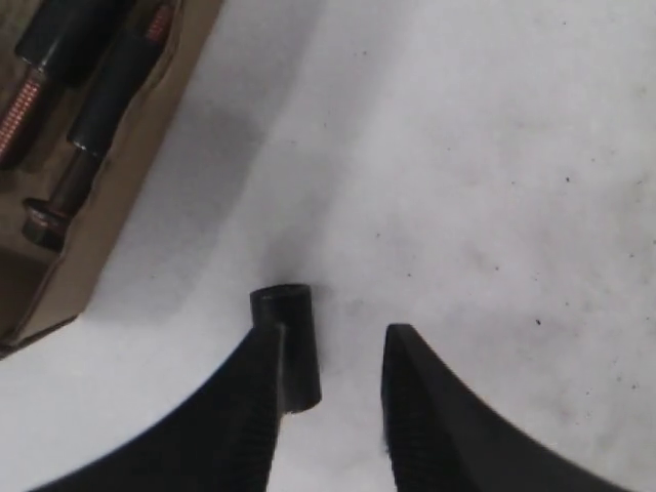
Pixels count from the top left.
Operator: What distance is the loose black sleeve at (x=292, y=328) from the camera at? Round it.
Robot: Approx. 6 in
Operator: How far apart, point to point, are the spot at pixel (x=568, y=139) and the loose black sleeve at (x=292, y=328)? Round it.
Robot: Approx. 4 in
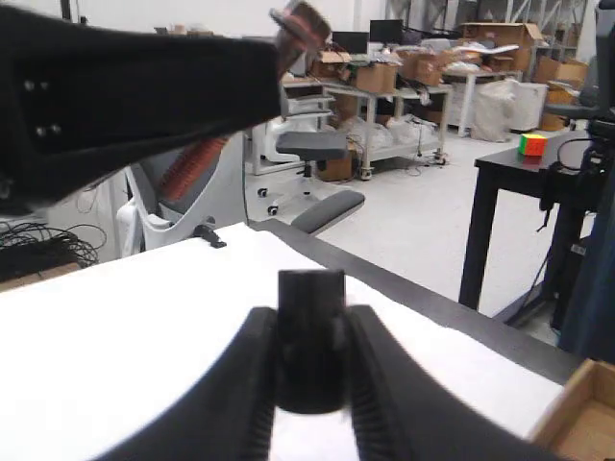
Operator: What distance is the spot at pixel (x=575, y=77) from the camera at? Round it.
Robot: Approx. 212 in
Operator: How far apart, point to point, are the bolt at (x=300, y=20) and the spot at pixel (x=125, y=410)? Round it.
Robot: Approx. 16 in
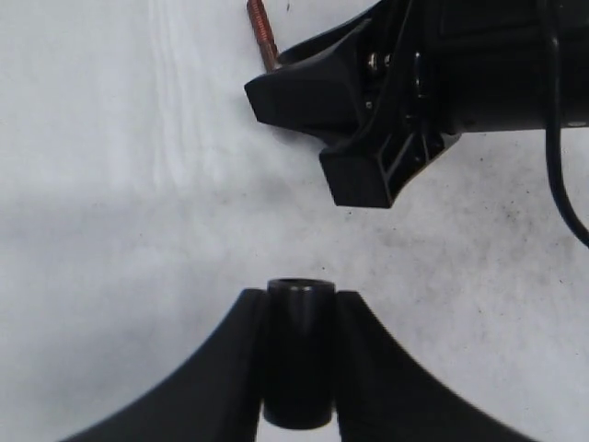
Operator: What distance is the spot at pixel (x=247, y=309) from the camera at? Round it.
Robot: Approx. 4 in
Operator: How far apart, point to point, are the spot at pixel (x=247, y=309) and the spot at pixel (x=490, y=238)? Round it.
Robot: Approx. 10 in
